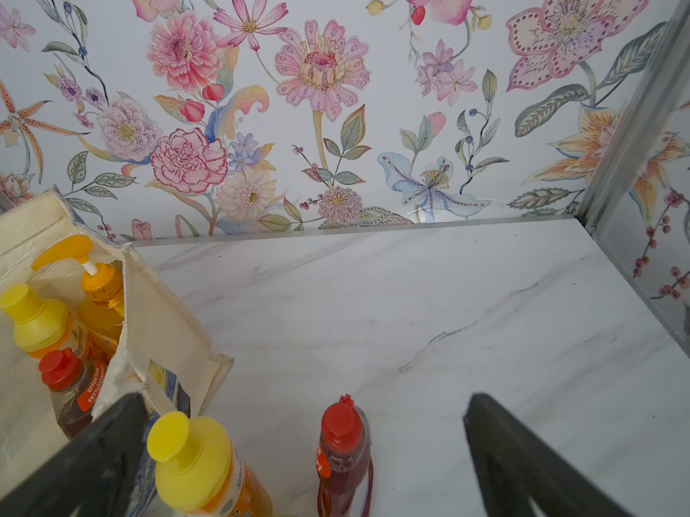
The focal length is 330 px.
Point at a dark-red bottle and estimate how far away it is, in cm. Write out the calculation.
Position in the image: (342, 463)
Edge pixels: (316, 464), (372, 464)
Size in pixels = 372 - 316 = 56 px
Real size ≈ 4.4 cm
Distance from the camera = focal length · real size / size in pixels = 330 · 4.4 / 56 = 25.9 cm
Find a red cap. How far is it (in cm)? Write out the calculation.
Position in the image: (342, 428)
Edge pixels: (322, 434), (359, 417)
Size in pixels = √((359 - 322)² + (434 - 417)²) = 41 px
Real size ≈ 3.0 cm
Distance from the camera = focal length · real size / size in pixels = 330 · 3.0 / 41 = 24.1 cm
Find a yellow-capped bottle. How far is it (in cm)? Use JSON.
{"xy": [207, 483], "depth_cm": 22.3}
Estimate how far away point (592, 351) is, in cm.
44.2
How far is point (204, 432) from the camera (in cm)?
23.0
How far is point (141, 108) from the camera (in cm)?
57.7
